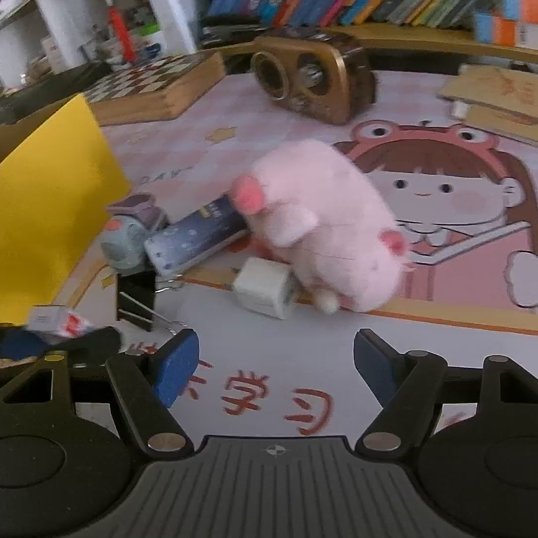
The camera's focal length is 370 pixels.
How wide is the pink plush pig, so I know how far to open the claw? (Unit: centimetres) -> Approximately 6.3 centimeters.
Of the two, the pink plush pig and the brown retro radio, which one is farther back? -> It would be the brown retro radio.
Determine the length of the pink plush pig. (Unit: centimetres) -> It measures roughly 10.1 centimeters.
